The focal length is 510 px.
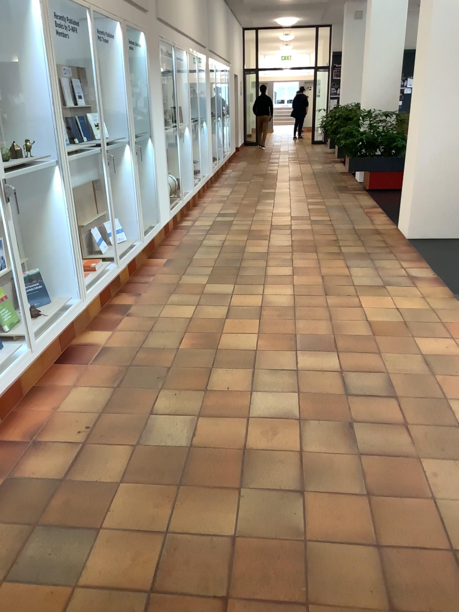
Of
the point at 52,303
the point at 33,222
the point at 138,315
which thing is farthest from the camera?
the point at 138,315

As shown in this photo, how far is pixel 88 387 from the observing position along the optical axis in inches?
112

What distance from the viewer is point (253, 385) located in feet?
9.30

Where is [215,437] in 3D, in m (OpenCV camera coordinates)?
(-0.06, 0.65, 2.39)

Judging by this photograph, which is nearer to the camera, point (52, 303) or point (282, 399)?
point (282, 399)

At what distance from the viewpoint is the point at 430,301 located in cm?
392

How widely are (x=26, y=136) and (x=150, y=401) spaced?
1.88 m

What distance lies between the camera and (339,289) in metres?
4.18

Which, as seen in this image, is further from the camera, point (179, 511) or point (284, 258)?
point (284, 258)

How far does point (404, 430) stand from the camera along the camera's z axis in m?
2.39

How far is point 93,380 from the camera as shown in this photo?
291cm

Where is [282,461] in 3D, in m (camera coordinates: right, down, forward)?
(0.23, 0.71, 2.22)

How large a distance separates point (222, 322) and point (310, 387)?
1029 millimetres

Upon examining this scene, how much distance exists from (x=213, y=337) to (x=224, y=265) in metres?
1.52

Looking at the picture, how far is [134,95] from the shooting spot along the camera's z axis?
4.77 m

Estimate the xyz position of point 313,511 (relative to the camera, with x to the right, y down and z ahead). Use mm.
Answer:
(322, 807, 1938)

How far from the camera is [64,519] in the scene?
194 centimetres

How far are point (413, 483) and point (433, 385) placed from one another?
0.84m

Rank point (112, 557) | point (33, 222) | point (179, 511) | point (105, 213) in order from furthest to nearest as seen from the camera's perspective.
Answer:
point (105, 213), point (33, 222), point (179, 511), point (112, 557)

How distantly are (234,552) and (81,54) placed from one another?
414cm

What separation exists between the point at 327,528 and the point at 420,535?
1.08 feet

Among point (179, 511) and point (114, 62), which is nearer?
point (179, 511)

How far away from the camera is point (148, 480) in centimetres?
213
